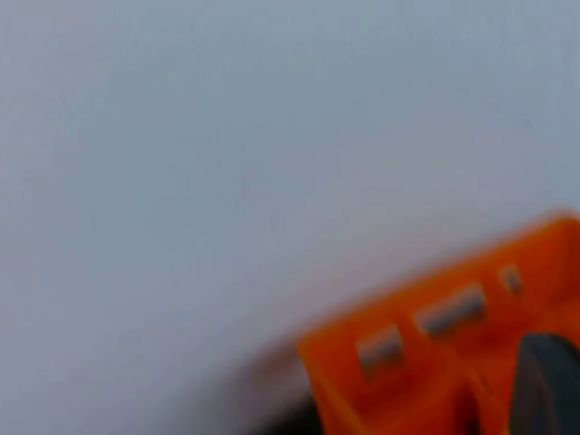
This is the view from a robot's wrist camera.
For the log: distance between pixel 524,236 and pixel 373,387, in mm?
139 mm

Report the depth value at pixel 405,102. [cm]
44 cm

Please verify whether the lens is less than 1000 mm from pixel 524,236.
yes

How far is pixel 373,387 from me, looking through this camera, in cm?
44 cm

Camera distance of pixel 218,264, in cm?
42 cm

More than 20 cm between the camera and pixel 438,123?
yes

